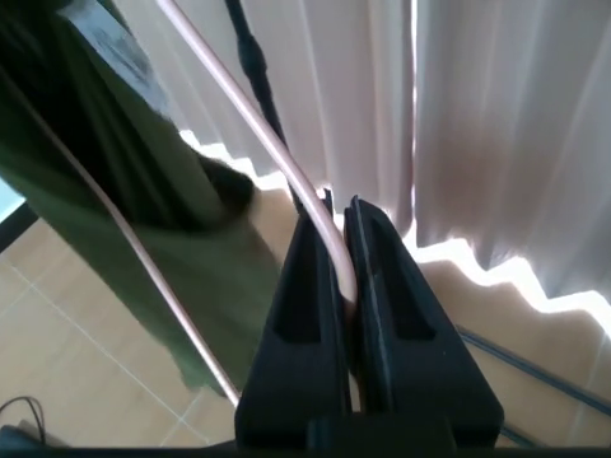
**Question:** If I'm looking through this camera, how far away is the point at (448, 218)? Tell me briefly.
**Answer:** In camera coordinates, the point at (448, 218) has a depth of 1053mm.

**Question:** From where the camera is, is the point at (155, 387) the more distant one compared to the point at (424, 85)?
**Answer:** Yes.

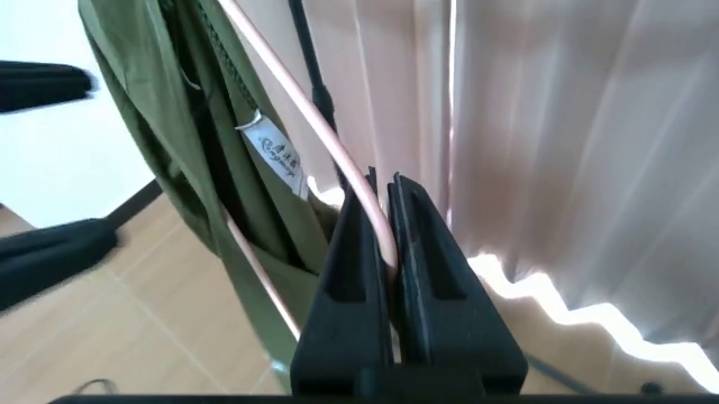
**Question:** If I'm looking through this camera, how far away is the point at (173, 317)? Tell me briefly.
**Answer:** In camera coordinates, the point at (173, 317) has a depth of 1283mm.

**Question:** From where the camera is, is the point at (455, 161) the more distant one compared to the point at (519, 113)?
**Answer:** Yes.

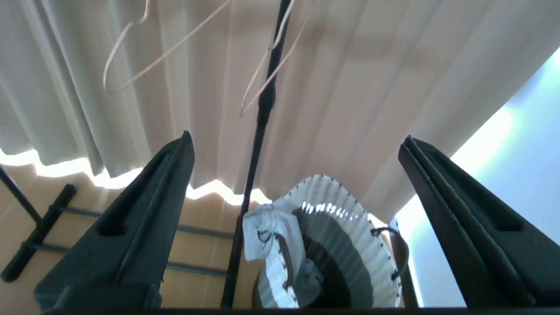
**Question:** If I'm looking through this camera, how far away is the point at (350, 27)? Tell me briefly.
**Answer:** In camera coordinates, the point at (350, 27) has a depth of 806mm.

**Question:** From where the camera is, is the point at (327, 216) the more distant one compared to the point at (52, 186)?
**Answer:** No.

